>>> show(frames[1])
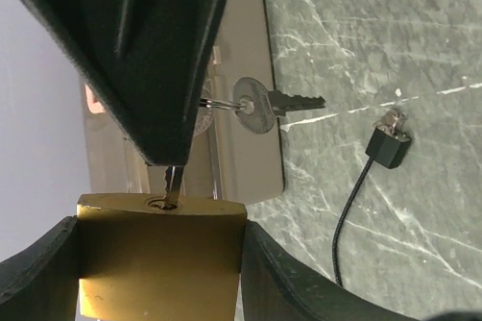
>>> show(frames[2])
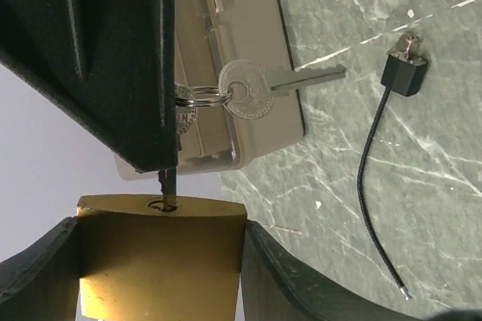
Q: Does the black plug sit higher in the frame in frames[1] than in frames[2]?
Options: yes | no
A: no
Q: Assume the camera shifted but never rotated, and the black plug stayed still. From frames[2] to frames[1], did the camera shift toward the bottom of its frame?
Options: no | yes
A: no
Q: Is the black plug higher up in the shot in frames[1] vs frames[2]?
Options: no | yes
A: no
